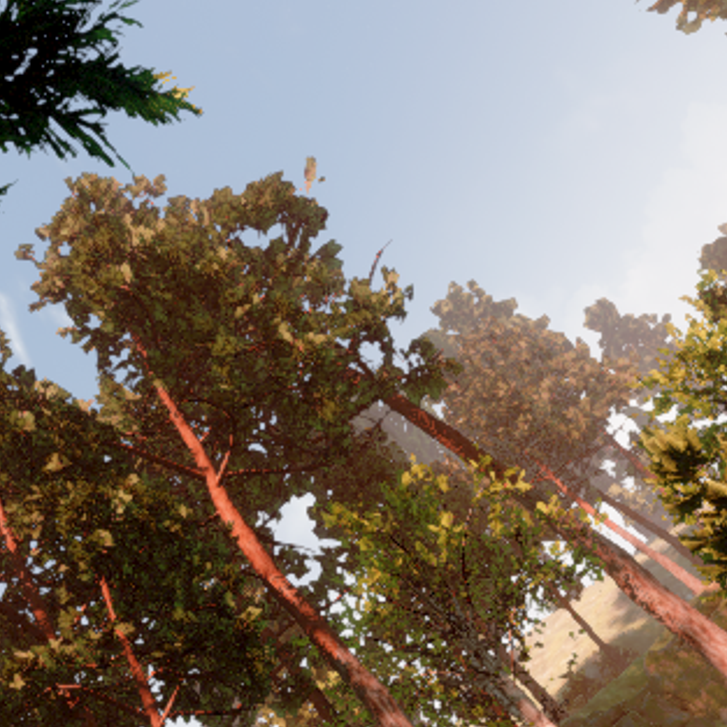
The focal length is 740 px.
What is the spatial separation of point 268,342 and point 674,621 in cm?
2093

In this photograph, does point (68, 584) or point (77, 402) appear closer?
point (68, 584)

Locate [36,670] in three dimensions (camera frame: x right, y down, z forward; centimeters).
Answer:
(-992, 925, 2091)

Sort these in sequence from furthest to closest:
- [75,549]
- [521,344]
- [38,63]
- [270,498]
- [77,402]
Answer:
[521,344] → [270,498] → [77,402] → [75,549] → [38,63]

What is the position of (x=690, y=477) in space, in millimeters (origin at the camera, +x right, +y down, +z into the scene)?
(5472, 1993, 13231)

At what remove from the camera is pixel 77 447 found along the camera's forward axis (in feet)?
92.4

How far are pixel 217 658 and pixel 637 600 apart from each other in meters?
19.7

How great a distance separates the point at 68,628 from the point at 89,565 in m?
3.49

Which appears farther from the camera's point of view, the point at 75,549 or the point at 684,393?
the point at 684,393

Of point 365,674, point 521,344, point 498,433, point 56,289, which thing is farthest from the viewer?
point 521,344

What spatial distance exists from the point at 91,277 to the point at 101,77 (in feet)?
108

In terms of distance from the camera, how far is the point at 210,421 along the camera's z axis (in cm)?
3390

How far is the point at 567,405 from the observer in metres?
78.5

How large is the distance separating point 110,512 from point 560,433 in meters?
46.8

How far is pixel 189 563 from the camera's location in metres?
22.1

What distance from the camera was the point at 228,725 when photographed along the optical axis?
1144 inches

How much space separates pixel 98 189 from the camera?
42134mm

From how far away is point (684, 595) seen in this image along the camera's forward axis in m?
72.3

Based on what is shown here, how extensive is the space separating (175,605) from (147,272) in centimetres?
1972

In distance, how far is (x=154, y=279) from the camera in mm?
36663

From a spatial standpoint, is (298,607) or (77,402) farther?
(77,402)

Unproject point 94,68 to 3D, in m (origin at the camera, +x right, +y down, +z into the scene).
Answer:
(-1.22, -1.31, 3.30)

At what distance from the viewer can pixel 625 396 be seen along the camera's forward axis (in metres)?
70.9
